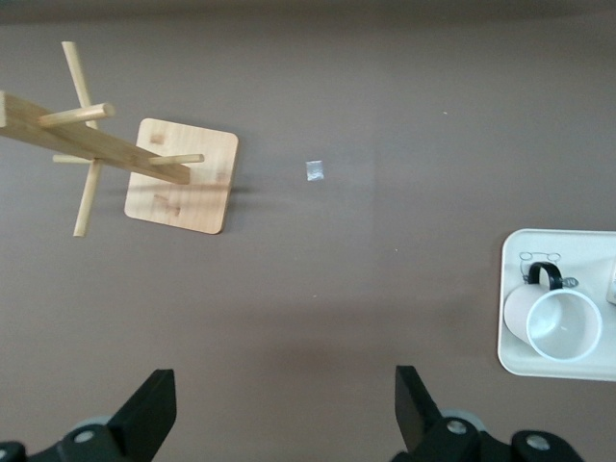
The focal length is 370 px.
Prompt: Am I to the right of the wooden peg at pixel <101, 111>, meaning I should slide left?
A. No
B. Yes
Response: B. Yes

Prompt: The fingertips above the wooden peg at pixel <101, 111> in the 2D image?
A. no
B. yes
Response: A. no

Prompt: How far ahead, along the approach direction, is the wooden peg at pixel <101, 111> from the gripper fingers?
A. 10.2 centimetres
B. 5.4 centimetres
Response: A. 10.2 centimetres

